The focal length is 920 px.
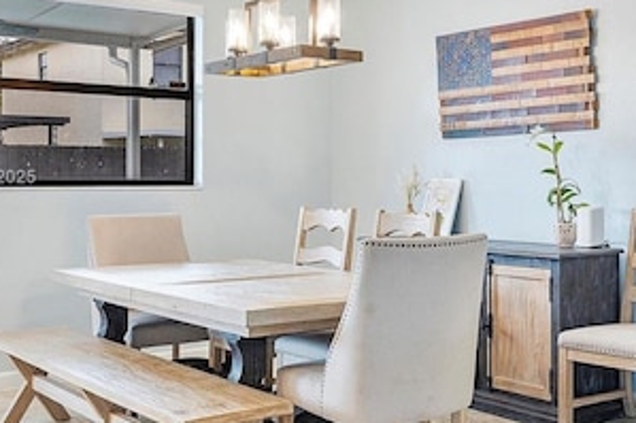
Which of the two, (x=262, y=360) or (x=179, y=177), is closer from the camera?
(x=262, y=360)

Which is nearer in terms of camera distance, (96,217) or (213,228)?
(96,217)

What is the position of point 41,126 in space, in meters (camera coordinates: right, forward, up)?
(-1.53, 5.43, 0.48)

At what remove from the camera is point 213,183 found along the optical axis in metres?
5.84

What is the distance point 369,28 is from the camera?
5984 mm

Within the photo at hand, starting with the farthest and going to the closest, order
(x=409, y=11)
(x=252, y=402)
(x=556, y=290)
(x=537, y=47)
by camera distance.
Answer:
(x=409, y=11), (x=537, y=47), (x=556, y=290), (x=252, y=402)

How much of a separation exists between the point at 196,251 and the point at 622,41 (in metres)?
2.87

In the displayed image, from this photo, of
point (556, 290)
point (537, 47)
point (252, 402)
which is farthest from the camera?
point (537, 47)

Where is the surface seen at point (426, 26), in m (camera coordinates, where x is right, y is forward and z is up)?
(0.65, 5.50, 1.11)

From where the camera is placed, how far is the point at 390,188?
583 cm

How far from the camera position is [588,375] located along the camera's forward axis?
406 cm

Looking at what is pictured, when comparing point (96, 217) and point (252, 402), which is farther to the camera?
point (96, 217)

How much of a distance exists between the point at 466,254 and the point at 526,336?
4.52 ft

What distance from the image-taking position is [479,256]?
9.80ft

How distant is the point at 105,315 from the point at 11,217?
1172 mm

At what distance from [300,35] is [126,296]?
2966 mm

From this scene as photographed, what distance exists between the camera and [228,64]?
3846 millimetres

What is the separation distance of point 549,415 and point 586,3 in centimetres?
201

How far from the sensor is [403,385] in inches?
115

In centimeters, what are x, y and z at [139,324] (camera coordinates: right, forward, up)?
(-81, 447, -52)

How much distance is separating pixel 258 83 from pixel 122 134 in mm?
894

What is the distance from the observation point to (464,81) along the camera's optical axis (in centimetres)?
518

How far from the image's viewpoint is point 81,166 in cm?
555
